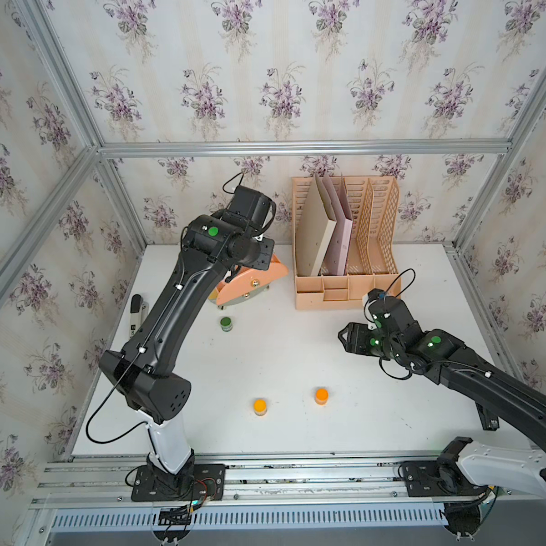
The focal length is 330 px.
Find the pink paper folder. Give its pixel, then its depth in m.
(335, 263), 1.020 m
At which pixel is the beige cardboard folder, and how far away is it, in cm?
(310, 245), 105.0 cm
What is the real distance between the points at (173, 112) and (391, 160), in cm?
65.8
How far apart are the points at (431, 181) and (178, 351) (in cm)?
97.1
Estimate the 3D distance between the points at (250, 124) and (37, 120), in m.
0.505
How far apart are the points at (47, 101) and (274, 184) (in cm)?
61.2
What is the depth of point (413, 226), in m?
1.229
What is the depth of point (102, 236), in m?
1.017
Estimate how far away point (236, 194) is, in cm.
55.3
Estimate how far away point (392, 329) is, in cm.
61.1
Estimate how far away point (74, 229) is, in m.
0.894
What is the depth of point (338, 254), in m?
0.967
